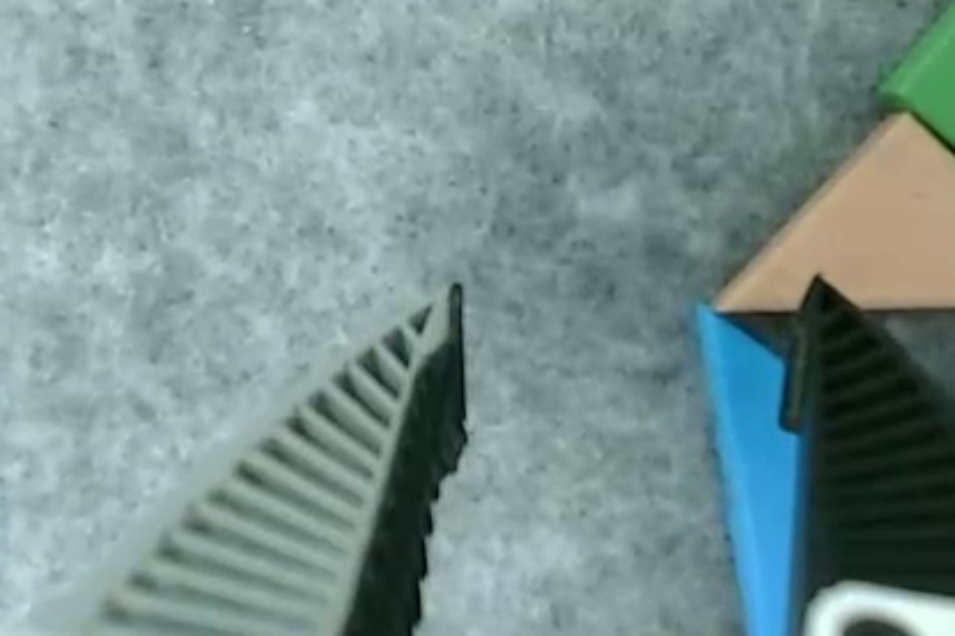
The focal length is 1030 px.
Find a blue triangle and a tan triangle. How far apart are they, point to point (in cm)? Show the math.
Blue triangle: pixel (744, 474), depth: about 13.2 cm
Tan triangle: pixel (910, 239), depth: about 12.7 cm
Offset in the image plane: about 3.6 cm
Depth offset = 13.2 - 12.7 = 0.5 cm
Distance = sqrt(offset in the image plane^2 + depth offset^2) = sqrt(3.6^2 + 0.5^2) = 3.6 cm
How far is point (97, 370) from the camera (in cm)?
14.0
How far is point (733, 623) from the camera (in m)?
0.140
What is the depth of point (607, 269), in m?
0.137
